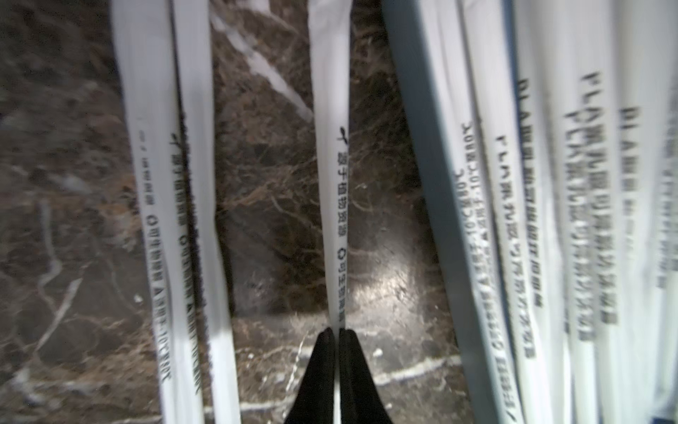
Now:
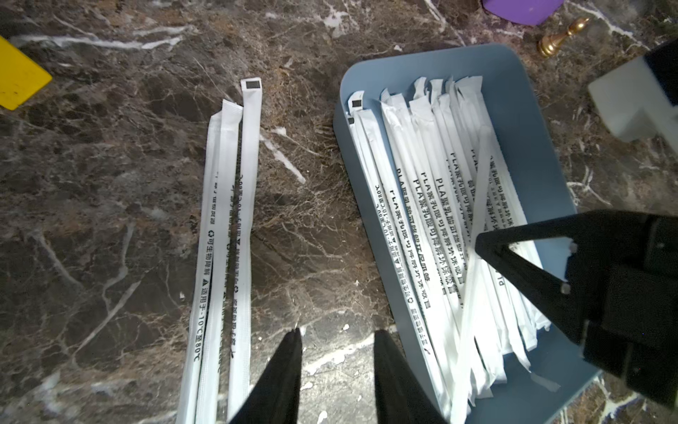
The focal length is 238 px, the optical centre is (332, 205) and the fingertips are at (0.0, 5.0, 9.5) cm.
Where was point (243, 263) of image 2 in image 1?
[208, 266]
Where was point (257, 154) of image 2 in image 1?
[212, 69]
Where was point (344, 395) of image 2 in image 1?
out of view
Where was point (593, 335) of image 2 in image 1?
out of view
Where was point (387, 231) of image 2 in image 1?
[473, 224]
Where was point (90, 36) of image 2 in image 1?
out of view
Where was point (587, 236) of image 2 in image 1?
out of view
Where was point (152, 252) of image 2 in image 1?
[84, 241]
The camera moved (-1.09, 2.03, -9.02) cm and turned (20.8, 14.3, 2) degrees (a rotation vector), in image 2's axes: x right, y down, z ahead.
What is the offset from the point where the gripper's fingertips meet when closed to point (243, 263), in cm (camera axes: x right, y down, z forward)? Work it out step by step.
Same point in image 1: (208, 266)
Lens distortion: small
Corrected for the turn = (208, 266) rotated by (-20.8, -14.3, -2) degrees = (82, 409)
Parallax in x = 82 − 243 = -161 px
Pixels from centre = 82 − 332 = -250 px
Depth = (focal length × move right − pixels from centre × move ahead) / parallax = (238 × (-1.09) − (-250) × (-9.02)) / (-161) = (-259.42 − 2255) / (-161) = -2514.42 / (-161) = 15.6 cm
Right of the camera ≈ -5.9 cm
Down from the camera ≈ 3.6 cm
Offset = (right, down, depth) − fingertips = (-5.9, 3.6, 15.6) − (0.0, 5.0, 9.5) = (-5.9, -1.4, 6.1) cm
Would the fingertips close on that exact spot? no
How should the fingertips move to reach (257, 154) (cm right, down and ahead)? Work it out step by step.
Same point in image 1: (212, 69)
Lens distortion: small
Corrected for the turn = (212, 69) rotated by (-20.8, -14.3, -2) degrees = (145, 160)
Parallax in x = 145 − 257 = -112 px
Pixels from centre = 145 − 332 = -187 px
Depth = (focal length × move right − pixels from centre × move ahead) / parallax = (238 × (-1.09) − (-187) × (-9.02)) / (-112) = (-259.42 − 1686.74) / (-112) = -1946.16 / (-112) = 17.4 cm
Right of the camera ≈ -5.5 cm
Down from the camera ≈ -3.5 cm
Offset = (right, down, depth) − fingertips = (-5.5, -3.5, 17.4) − (0.0, 5.0, 9.5) = (-5.5, -8.5, 7.9) cm
Would the fingertips close on that exact spot? no
